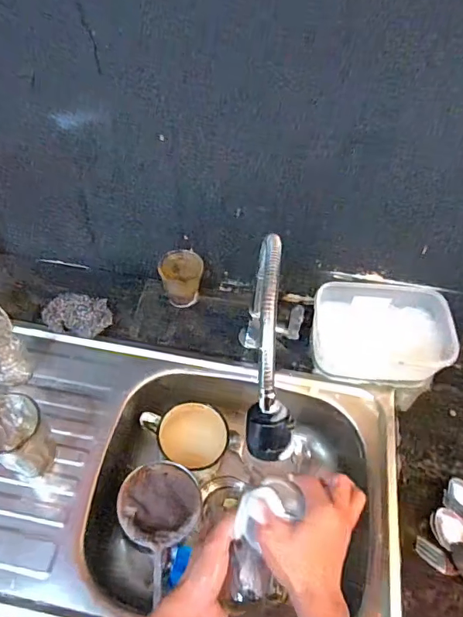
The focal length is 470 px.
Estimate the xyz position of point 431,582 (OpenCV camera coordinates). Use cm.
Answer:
(24.2, 33.5, 57.7)

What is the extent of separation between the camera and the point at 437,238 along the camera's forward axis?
0.732 meters

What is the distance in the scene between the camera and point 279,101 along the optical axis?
70.2 cm

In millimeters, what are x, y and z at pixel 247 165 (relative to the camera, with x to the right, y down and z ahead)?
(21, -218, 740)

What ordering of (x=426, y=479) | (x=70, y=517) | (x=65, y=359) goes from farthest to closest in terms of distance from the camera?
(x=65, y=359), (x=426, y=479), (x=70, y=517)

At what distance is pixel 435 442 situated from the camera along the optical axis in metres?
0.704

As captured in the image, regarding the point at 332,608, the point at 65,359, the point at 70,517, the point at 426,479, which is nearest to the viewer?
the point at 332,608

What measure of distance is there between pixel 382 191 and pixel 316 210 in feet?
0.322

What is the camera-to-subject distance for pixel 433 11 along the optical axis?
61.3 cm

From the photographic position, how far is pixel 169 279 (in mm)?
771

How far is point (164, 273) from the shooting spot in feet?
2.513

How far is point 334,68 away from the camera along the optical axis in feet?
2.200

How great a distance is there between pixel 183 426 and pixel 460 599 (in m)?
0.410

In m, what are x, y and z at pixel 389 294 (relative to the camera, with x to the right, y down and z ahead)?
(0.249, -0.020, 0.774)

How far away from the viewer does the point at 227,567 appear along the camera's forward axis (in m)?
0.472

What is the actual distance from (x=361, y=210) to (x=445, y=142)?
0.137 metres

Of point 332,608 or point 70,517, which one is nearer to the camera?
point 332,608

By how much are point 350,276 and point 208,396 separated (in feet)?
0.982

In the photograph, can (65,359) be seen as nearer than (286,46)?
No

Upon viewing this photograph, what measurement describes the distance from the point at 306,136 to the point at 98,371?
1.560 feet

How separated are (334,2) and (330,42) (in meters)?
0.043

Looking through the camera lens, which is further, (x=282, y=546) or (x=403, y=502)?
(x=403, y=502)

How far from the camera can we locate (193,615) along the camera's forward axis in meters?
0.439
